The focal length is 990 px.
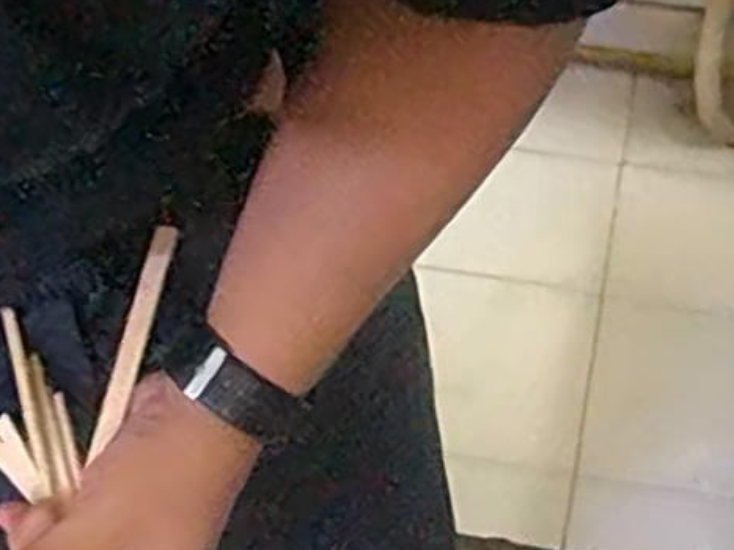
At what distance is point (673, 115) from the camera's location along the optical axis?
87.62 inches

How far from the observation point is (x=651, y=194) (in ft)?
6.513

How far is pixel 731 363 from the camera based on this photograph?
1.604 meters

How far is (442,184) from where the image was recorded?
1.381ft

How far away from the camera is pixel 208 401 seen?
1.325ft

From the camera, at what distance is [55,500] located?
0.414 m

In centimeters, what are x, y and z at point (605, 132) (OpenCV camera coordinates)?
(51.1, -30.1, 210.8)

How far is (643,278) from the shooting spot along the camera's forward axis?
1.791 meters

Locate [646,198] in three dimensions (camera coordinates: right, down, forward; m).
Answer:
(0.565, -0.154, 1.973)

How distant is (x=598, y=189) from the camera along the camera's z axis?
196.8 centimetres

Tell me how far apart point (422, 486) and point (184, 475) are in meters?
0.261

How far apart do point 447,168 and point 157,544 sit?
19.2cm

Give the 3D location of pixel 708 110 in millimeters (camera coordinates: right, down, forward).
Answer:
(681, -327, 1953)

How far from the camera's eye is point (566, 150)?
6.721 feet

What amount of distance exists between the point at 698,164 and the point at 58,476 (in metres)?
1.880
